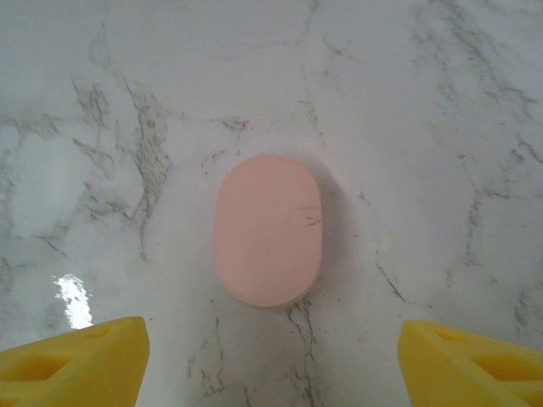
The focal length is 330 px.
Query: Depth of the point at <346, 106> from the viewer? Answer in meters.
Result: About 0.168 m from the camera.
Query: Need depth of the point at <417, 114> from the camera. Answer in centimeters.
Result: Depth: 16.4 cm.
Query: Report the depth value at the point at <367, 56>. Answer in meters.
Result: 0.180 m, roughly.
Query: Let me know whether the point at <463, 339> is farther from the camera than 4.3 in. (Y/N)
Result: N.
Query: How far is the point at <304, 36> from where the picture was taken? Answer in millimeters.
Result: That's 189 mm.
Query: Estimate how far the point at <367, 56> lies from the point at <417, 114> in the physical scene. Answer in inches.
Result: approx 1.7 in
